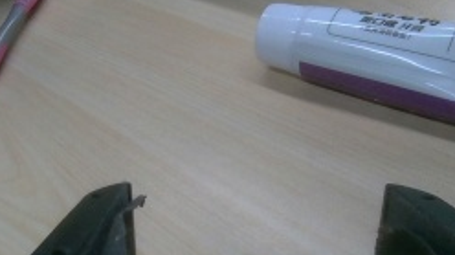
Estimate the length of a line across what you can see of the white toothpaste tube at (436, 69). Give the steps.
Actual size: about 3.4 cm
Endpoints: (428, 116), (445, 22)
Apparent size = sqrt((445 - 428)^2 + (116 - 22)^2) = 96 px
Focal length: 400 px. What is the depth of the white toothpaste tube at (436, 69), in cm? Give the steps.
Depth = focal length * actual size / apparent size = 400 * 3.4 / 96 = 14.2 cm
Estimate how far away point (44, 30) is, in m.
0.257
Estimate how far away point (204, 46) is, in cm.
21.5
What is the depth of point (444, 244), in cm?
7.5
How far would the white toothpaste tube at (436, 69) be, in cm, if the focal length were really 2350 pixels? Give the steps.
Depth = focal length * actual size / apparent size = 2350 * 3.4 / 96 = 83.2 cm
